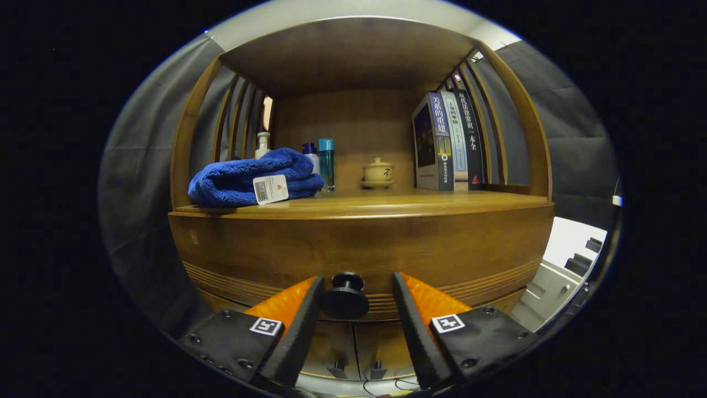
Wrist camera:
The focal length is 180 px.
Tell me how far into the scene the folded blue towel at column 248, row 179 sits, measured from the camera.
Answer:
Around 177 millimetres.
does the countertop at column 386, row 203 sit further than 200 millimetres away from the lens
(Y/N)
Answer:
N.
Estimate how far the folded blue towel at column 248, row 179 lies from the countertop at column 386, row 203 in the physical scene.
Answer:
Around 155 millimetres.
Looking at this photo, what's the depth of the drawer at column 353, row 249?
Answer:
Around 157 millimetres.
How do the taller teal bottle at column 326, row 164 and the spot at pixel column 226, row 262 compare, which is closer to the camera?
Answer:
The spot at pixel column 226, row 262.
The pump bottle at column 263, row 145 further away than the spot at pixel column 499, row 277? (Y/N)
Answer:
Y.
